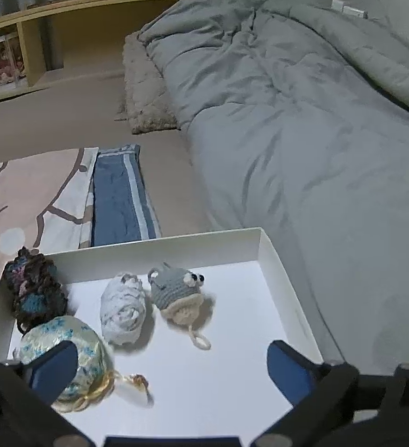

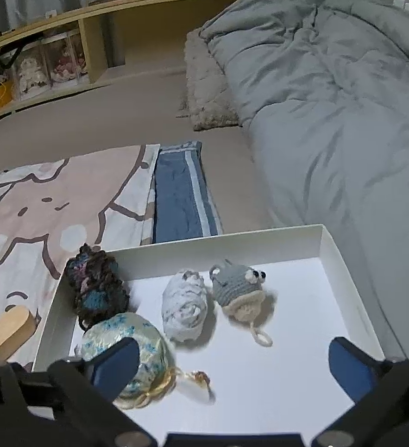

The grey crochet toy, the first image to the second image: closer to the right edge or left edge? right edge
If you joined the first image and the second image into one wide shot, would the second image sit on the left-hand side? yes
